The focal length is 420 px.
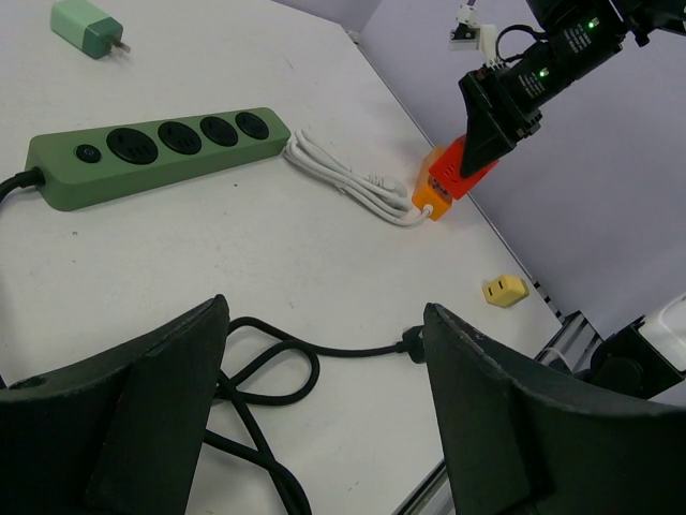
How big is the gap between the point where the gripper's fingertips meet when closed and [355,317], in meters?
0.258

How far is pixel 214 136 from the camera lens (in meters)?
0.382

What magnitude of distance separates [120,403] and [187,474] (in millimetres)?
47

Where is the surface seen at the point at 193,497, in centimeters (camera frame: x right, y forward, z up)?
(-8.6, 24.2, -13.8)

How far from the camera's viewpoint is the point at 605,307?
0.696 meters

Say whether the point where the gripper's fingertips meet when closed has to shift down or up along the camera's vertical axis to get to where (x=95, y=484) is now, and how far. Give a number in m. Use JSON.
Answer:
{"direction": "down", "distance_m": 0.020}

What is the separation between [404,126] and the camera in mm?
730

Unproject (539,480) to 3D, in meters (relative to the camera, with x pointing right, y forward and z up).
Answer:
(0.031, 0.065, -0.035)

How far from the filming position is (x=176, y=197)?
357 mm

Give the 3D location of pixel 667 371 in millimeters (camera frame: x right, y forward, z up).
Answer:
(309, 393, -106)

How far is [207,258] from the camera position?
0.342 meters

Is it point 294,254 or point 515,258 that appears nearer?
point 294,254

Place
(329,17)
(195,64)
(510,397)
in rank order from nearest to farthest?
(510,397)
(195,64)
(329,17)

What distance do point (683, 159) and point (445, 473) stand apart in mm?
566

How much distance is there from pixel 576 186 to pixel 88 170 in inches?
27.26

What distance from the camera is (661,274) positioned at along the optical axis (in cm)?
63.7

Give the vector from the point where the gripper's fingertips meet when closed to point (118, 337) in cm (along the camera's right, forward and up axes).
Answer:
(-13.8, 11.9, -3.2)

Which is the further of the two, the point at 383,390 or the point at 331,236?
the point at 331,236

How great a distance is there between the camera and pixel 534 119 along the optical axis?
494 millimetres

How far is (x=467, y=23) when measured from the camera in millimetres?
479

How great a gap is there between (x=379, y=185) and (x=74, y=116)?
310 millimetres

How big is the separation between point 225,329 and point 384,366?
0.266 meters

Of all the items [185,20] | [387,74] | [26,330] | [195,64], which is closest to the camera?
[26,330]

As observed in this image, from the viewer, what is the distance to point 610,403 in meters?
0.064

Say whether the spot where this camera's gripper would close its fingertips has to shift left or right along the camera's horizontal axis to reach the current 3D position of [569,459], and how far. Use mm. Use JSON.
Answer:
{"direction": "right", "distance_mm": 37}

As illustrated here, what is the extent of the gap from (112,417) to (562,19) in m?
0.534

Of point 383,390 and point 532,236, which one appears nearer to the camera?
point 383,390
